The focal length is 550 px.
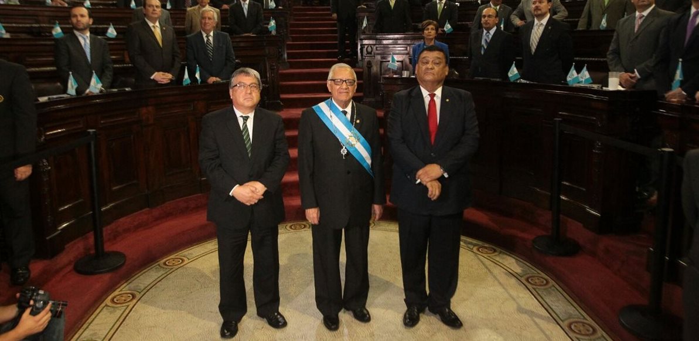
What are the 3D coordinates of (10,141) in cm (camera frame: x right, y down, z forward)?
(-193, -17, 313)

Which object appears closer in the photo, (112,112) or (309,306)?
(309,306)

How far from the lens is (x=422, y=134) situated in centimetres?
280

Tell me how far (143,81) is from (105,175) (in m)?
1.09

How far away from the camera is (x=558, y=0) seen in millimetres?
6145

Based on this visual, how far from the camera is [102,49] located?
14.9ft

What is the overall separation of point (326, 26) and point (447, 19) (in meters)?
3.16

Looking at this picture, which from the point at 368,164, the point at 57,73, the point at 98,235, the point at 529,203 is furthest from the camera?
the point at 57,73

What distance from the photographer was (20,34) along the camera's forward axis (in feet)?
19.0

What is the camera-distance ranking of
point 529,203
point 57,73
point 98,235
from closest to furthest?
point 98,235 < point 529,203 < point 57,73

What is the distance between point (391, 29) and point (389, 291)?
483 centimetres

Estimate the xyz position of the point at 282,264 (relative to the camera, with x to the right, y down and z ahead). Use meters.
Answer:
(-0.47, 0.66, 3.87)

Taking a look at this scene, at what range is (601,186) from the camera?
355 centimetres

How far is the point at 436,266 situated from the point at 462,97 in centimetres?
88

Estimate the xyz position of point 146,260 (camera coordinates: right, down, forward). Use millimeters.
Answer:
(-1409, 623, 3834)

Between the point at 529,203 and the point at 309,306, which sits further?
the point at 529,203

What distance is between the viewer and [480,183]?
4676mm

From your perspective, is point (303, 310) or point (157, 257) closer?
point (303, 310)

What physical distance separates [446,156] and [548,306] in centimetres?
113

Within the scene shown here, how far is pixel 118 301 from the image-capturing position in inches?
129

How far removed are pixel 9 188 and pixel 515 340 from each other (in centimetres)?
287

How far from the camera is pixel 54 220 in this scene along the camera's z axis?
352 centimetres

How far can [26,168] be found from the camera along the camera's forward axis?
312 cm
